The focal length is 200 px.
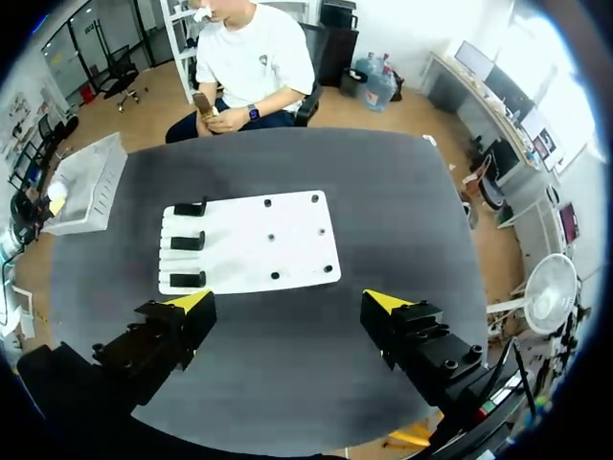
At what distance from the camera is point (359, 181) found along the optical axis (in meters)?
0.380

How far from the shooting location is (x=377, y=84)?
4.641 feet

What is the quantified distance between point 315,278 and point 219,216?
0.186m

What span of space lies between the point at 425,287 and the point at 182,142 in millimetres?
604

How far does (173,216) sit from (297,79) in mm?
621

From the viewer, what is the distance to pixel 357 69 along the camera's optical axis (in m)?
1.538

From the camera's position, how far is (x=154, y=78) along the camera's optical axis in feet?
6.244

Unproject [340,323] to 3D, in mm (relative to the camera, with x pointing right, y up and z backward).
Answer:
(69, -152, -278)

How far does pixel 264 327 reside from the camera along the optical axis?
0.269m

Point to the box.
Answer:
[88,183]

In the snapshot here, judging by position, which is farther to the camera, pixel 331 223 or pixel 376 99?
pixel 376 99

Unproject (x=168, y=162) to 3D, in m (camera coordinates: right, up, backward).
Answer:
(-0.285, 0.137, -0.376)

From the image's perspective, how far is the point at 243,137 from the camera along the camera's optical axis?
410mm

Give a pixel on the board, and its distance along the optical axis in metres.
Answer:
[249, 245], 0.310 metres

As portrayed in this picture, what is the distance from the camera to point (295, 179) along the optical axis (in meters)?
0.371

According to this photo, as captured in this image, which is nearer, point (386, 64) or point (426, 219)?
point (426, 219)

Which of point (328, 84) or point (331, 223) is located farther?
point (328, 84)

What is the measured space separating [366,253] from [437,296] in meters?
0.176

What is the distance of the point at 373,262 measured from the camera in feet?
1.045
